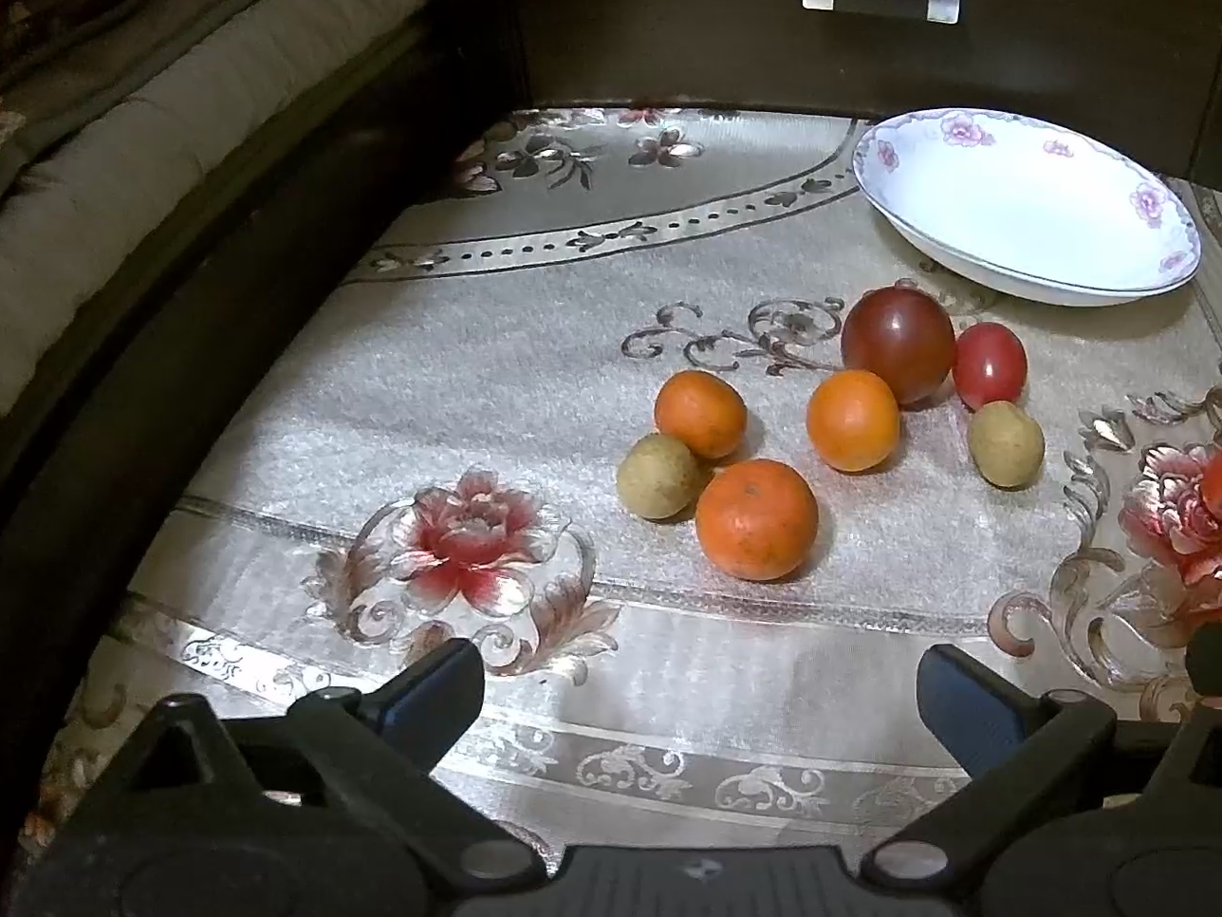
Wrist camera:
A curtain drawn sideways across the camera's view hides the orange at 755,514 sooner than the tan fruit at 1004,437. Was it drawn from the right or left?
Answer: left
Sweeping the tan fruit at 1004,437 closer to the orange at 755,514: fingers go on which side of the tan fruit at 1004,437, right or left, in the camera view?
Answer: right
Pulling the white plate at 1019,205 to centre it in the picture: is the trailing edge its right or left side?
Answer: right
